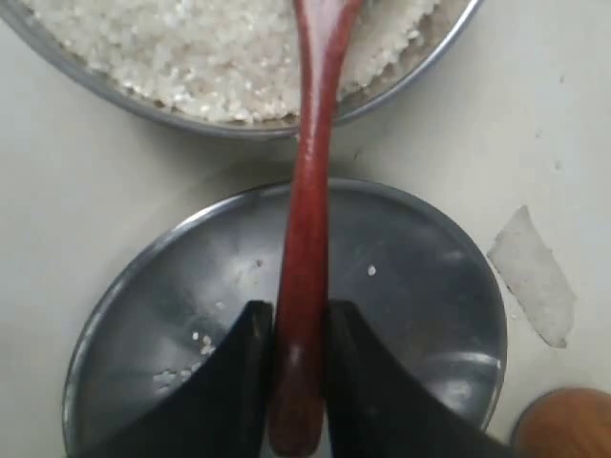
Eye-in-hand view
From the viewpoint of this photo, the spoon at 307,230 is 0.107 metres away.
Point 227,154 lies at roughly 0.185 metres from the camera.
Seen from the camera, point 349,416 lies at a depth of 0.080 metres.
